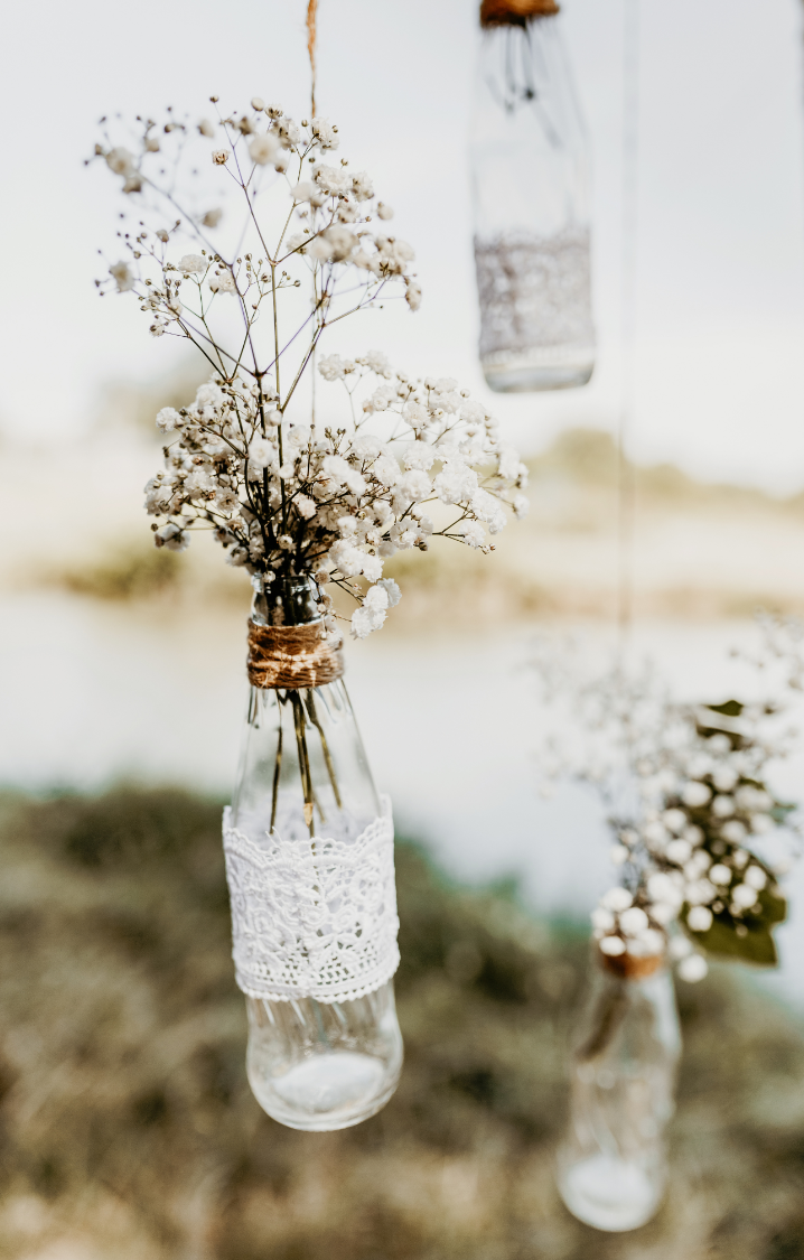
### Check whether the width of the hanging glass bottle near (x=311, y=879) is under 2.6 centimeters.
No

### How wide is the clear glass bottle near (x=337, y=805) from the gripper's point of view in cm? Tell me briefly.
Around 5.1 centimeters, I'd say.

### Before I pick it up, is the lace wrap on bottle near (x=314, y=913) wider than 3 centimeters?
Yes

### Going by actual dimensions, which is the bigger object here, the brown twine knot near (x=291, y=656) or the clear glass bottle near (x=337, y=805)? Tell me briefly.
The clear glass bottle is bigger in reality.

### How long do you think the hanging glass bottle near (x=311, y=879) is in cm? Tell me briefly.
That's around 20.6 centimeters.

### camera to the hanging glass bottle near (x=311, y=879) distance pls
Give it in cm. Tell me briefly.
I'd say 39.6 centimeters.

